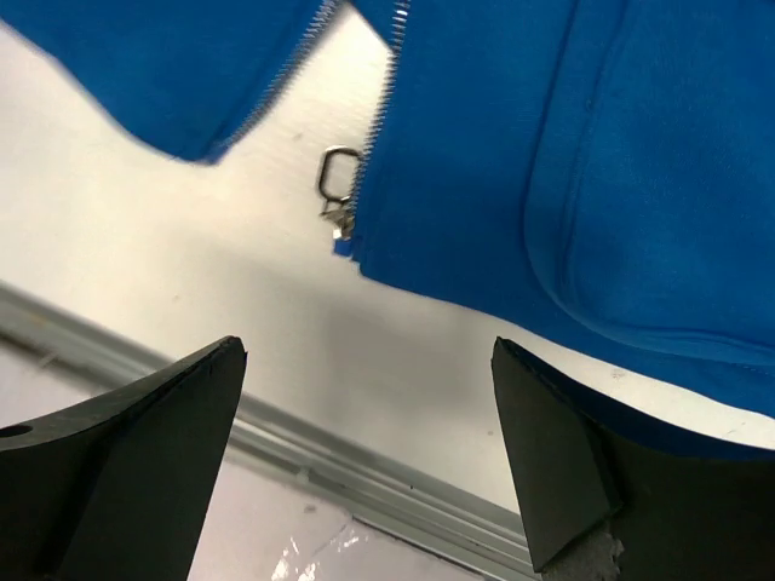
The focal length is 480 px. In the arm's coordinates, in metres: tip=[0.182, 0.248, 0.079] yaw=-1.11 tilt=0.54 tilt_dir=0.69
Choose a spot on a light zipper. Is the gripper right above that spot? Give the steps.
Light zipper: pixel (270, 96)
Spot straight below the gripper: (394, 281)
Gap right in the picture ≈ -0.051 m
Gap up in the picture ≈ 0.077 m
Picture right, in the arm's axes = (cos(yaw), sin(yaw)) = (cos(-1.11), sin(-1.11)) = (0.445, -0.896)
Picture up, in the arm's axes = (-sin(yaw), cos(yaw)) = (0.896, 0.445)
Move = gap right * picture right + gap up * picture up = -0.051 * (0.445, -0.896) + 0.077 * (0.896, 0.445) = (0.046, 0.080) m
New position = tip + move = (0.182, 0.248) + (0.046, 0.080) = (0.228, 0.328) m
Distance to move = sqrt(0.046^2 + 0.080^2) = 0.092 m
Lined up (within 0.02 m)? 0.092 >= 0.02, so no
